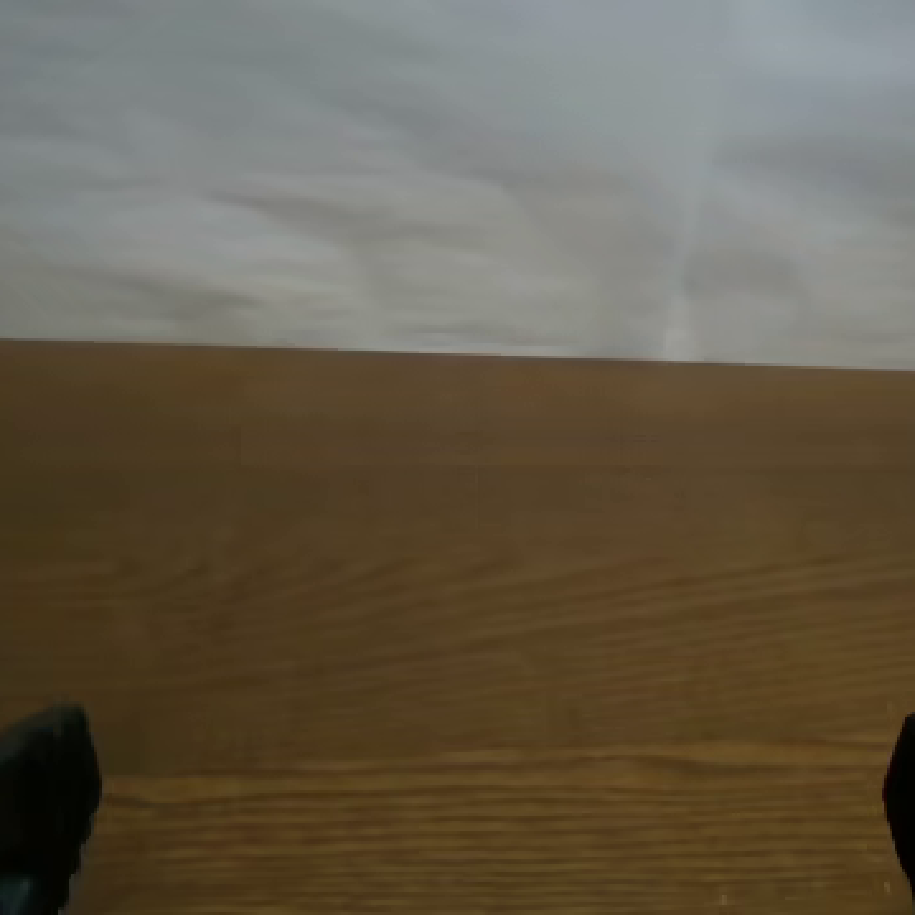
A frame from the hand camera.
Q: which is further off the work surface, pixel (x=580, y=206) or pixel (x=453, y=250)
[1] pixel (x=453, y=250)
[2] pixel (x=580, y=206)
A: 2
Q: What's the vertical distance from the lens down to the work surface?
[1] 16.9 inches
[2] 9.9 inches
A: 2
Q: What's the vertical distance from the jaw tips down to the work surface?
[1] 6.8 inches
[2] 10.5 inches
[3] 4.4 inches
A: 1
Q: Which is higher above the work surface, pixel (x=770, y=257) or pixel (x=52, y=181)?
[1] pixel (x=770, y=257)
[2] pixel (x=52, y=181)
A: 2
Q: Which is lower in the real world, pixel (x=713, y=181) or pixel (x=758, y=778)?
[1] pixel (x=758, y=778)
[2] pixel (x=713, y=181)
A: 1
